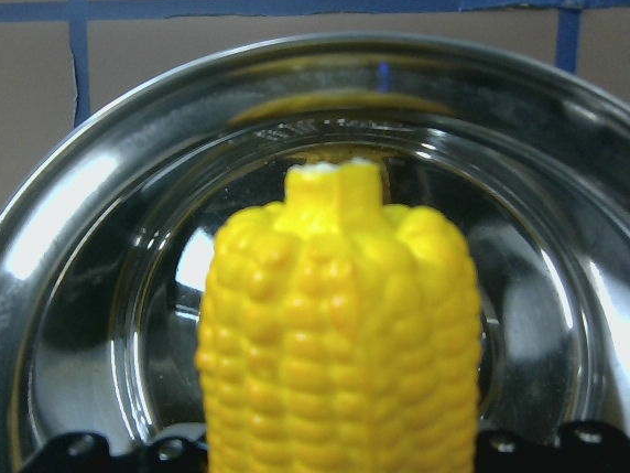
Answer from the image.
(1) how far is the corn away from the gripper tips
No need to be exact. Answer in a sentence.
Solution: The separation between the fingertips and the corn measures 74 mm.
